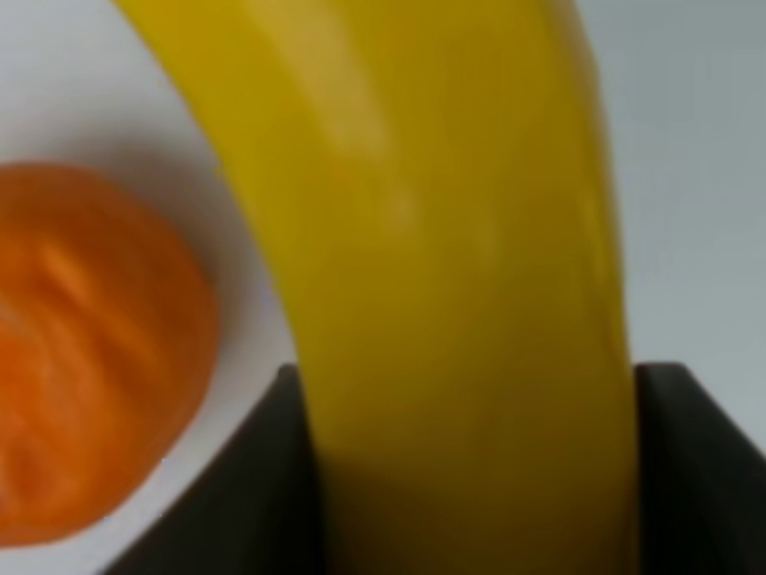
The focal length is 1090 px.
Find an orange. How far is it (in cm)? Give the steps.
Pixel: (17, 350)
Opposite edges: (45, 164), (45, 541)
Size in the image = 541 - 164 = 377 px
True size ≈ 7.1 cm
Depth = focal length * true size / size in the image = 1090 * 7.1 / 377 = 20.5 cm
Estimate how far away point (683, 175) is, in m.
0.240
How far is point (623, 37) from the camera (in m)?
0.236
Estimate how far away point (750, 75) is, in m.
0.236
